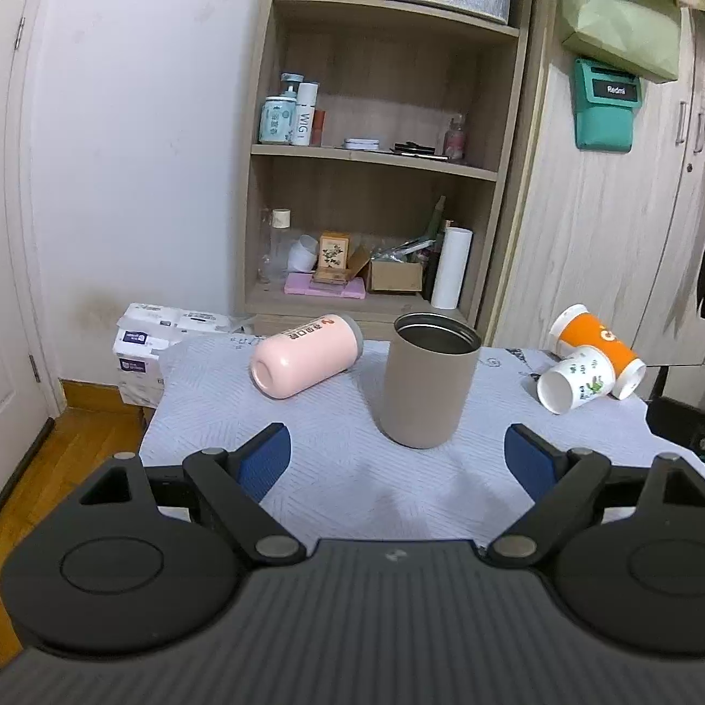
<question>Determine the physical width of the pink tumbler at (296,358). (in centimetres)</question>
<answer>6</answer>
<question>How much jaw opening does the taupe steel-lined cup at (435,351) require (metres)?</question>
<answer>0.07</answer>
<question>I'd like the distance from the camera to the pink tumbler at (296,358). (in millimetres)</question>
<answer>362</answer>
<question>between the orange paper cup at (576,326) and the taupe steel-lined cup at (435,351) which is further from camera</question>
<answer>orange paper cup</answer>
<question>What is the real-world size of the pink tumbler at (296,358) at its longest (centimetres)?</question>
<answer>12</answer>
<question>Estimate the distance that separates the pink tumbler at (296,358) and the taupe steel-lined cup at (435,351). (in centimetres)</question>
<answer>13</answer>
